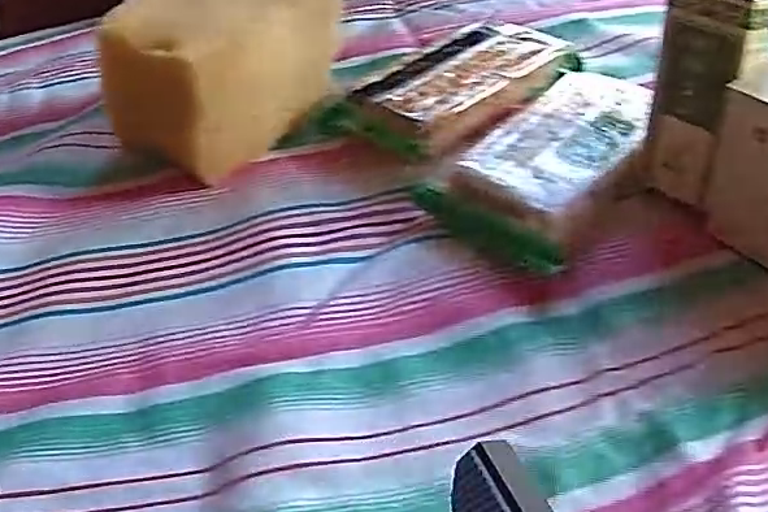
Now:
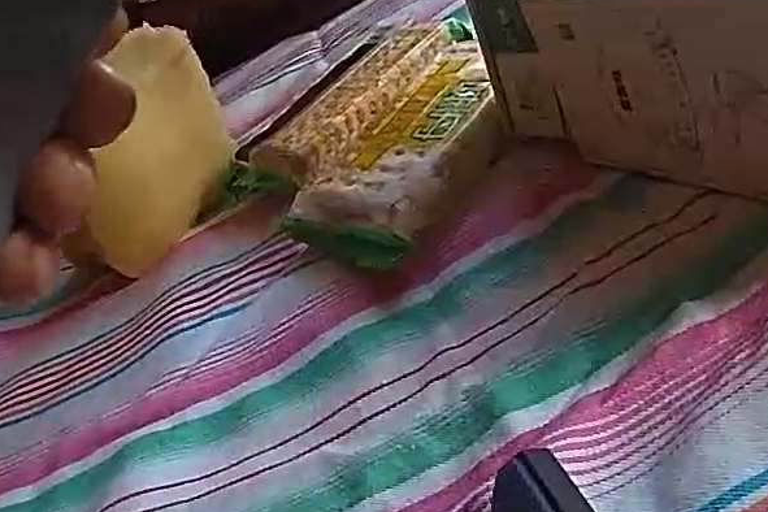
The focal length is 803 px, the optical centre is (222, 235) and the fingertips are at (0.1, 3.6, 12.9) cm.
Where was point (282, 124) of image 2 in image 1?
[397, 82]
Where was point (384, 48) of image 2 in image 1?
[499, 43]
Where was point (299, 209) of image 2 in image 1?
[438, 182]
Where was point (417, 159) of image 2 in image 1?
[568, 176]
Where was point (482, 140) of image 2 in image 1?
[620, 179]
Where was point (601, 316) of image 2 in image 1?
[744, 379]
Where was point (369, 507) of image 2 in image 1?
[566, 502]
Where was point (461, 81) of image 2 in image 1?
[605, 116]
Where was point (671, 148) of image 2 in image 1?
out of view
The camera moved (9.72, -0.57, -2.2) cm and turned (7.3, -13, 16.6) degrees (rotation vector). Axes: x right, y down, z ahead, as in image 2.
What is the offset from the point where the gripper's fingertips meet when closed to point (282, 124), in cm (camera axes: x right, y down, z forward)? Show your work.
In image 1: (397, 82)
Lens distortion: small
Corrected for the turn = (397, 82) rotated by (-7.3, 13, -16.6) degrees = (552, 105)
Shift in x = 552 - 282 = 270 px
Pixels from centre = 552 - 222 = 330 px
Depth = (focal length · move right - pixels from centre · move ahead) / shift = (803 · 9.72 - 330 · (-2.2)) / 270 = (7805.16 - (-726)) / 270 = 8531.16 / 270 = 31.6 cm
Right of the camera = (x - centre x) · depth / focal length = (282 - 222) · 31.6 / 803 = 2.4 cm
Down from the camera = (y - centre y) · depth / focal length = (124 - 235) · 31.6 / 803 = -4.4 cm
From the fingertips = (right, down, depth) - fingertips = (2.4, -4.4, 31.6) - (0.1, 3.6, 12.9) = (2.3, -8.0, 18.7) cm
Between the fingers? no
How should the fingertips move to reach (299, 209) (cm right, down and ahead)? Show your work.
In image 1: (438, 182)
Lens distortion: small
Corrected for the turn = (438, 182) rotated by (-7.3, 13, -16.6) degrees = (634, 191)
Shift in x = 634 - 299 = 335 px
Pixels from centre = 634 - 222 = 412 px
Depth = (focal length · move right - pixels from centre · move ahead) / shift = (803 · 9.72 - 412 · (-2.2)) / 335 = (7805.16 - (-906.4)) / 335 = 8711.56 / 335 = 26.0 cm
Right of the camera = (x - centre x) · depth / focal length = (299 - 222) · 26.0 / 803 = 2.5 cm
Down from the camera = (y - centre y) · depth / focal length = (209 - 235) · 26.0 / 803 = -0.8 cm
From the fingertips = (right, down, depth) - fingertips = (2.5, -0.8, 26.0) - (0.1, 3.6, 12.9) = (2.4, -4.4, 13.1) cm
Between the fingers? no
